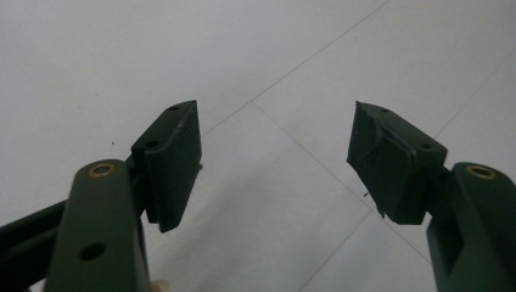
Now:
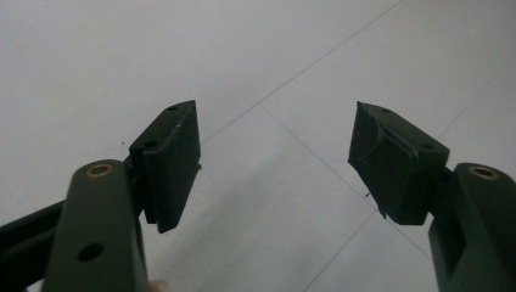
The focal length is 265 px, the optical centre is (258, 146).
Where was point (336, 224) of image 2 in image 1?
[330, 225]
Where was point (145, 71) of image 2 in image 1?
[136, 68]
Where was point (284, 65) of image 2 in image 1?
[278, 61]
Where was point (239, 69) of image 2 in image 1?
[232, 66]
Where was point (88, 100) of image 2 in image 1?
[78, 99]
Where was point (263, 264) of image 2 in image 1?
[255, 266]
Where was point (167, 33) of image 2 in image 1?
[159, 29]
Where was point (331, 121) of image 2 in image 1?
[326, 118]
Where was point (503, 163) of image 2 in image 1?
[503, 161]
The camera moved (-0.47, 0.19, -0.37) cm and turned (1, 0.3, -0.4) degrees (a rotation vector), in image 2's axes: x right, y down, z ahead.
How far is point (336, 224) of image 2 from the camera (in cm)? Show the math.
Match in image 1: (330, 225)
Lens distortion: small
Corrected for the turn = (330, 225) rotated by (-1, -0.3, 0.4) degrees = (328, 230)
Shift in x = 328 − 336 = -8 px, too small to triangulate
Estimated depth ≈ 13.6 cm
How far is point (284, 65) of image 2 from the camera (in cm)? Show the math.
Match in image 1: (278, 61)
Lens distortion: small
Corrected for the turn = (278, 61) rotated by (-1, -0.3, 0.4) degrees = (277, 66)
Shift in x = 277 − 284 = -7 px, too small to triangulate
Estimated depth ≈ 18.8 cm
